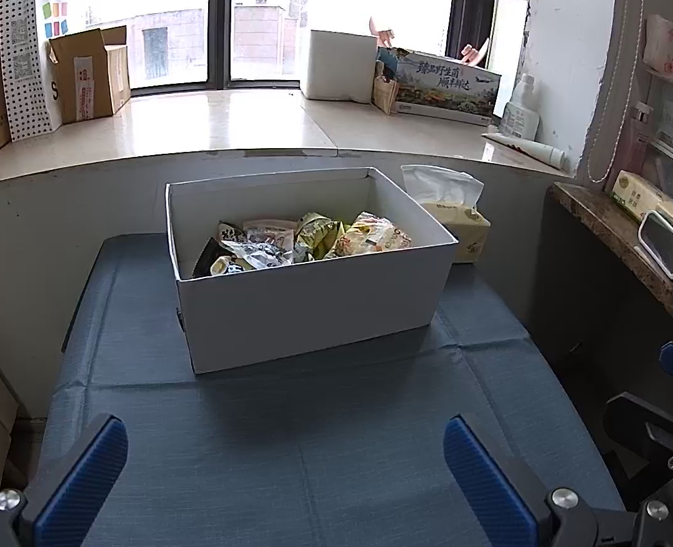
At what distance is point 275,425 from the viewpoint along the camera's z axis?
33.0cm

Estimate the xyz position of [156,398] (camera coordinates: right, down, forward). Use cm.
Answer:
(-17.3, 12.0, 32.9)

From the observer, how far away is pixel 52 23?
54.3 cm

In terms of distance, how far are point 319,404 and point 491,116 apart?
0.91m

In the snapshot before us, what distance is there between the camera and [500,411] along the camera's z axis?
0.37 m

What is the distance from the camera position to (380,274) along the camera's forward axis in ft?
1.24

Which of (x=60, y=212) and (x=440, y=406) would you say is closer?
(x=440, y=406)

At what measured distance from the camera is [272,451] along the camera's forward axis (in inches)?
12.14

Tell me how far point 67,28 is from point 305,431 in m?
1.03

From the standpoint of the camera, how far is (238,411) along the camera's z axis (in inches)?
13.22

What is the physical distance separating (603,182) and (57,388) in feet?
3.45

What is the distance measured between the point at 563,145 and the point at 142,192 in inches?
33.92

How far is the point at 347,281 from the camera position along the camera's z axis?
0.36 m

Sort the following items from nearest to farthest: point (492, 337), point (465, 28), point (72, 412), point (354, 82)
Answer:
point (72, 412)
point (492, 337)
point (354, 82)
point (465, 28)

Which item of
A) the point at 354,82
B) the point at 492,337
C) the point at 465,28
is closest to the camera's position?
the point at 492,337

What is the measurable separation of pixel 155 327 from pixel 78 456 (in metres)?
0.36

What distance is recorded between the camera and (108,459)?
83 millimetres

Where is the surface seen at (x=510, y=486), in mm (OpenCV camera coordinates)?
(43, 49, 74)

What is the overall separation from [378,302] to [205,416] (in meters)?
0.21

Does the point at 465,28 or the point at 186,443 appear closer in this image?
the point at 186,443

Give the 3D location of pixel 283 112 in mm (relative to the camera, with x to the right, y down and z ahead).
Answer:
(-101, -333, 740)

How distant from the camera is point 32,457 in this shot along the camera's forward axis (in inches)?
27.38

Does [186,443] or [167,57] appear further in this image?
[167,57]
